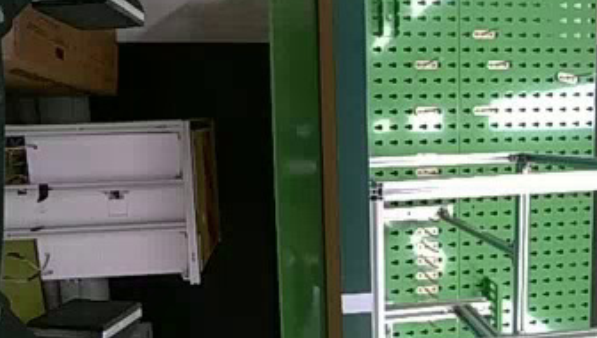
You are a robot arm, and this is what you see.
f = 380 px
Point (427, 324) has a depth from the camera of 1.29 m.
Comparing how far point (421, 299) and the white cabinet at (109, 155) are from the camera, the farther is point (421, 299).
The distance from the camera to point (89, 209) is 0.86 m.
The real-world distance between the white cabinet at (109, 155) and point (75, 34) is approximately 0.29 m.
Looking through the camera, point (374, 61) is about 1.21 m away.
